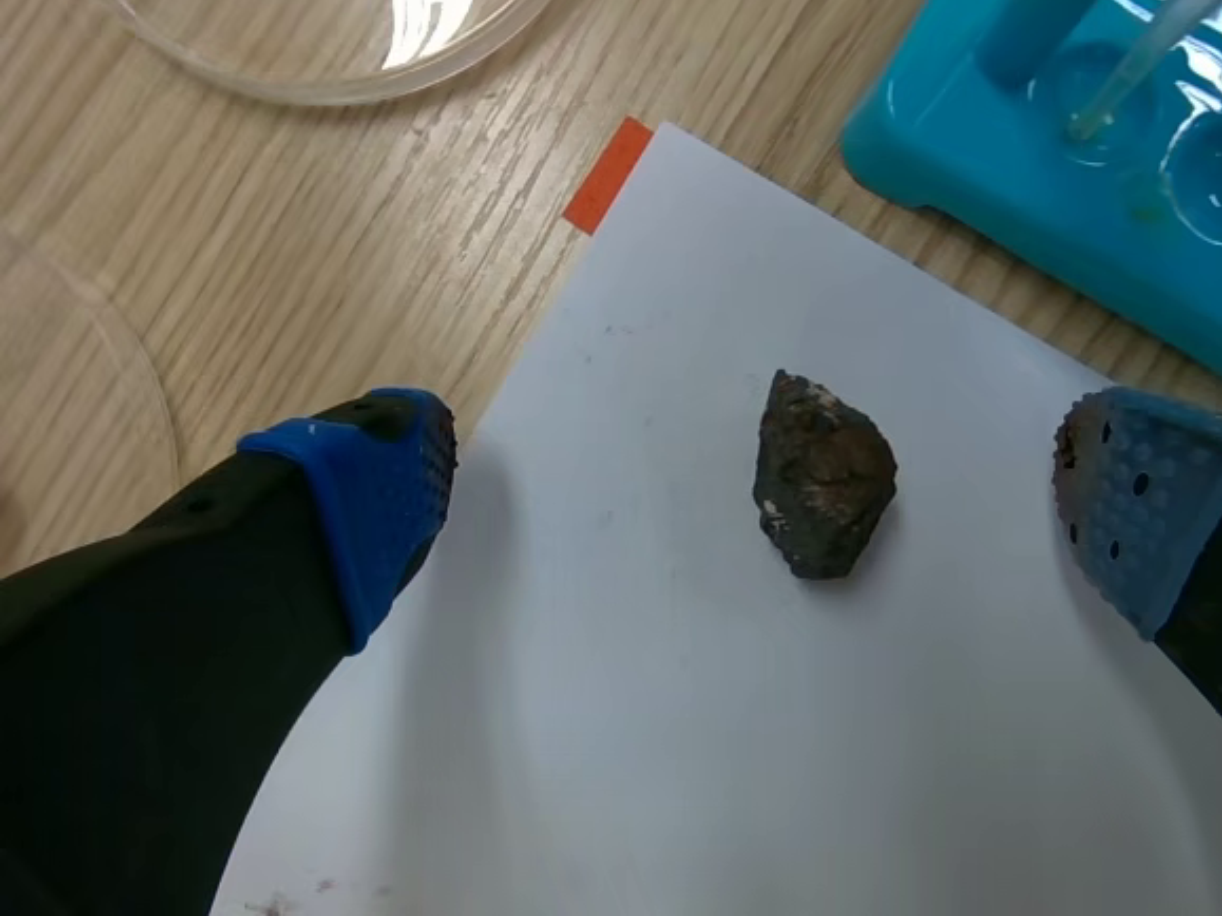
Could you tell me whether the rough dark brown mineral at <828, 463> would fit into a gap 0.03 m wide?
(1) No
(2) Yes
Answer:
2
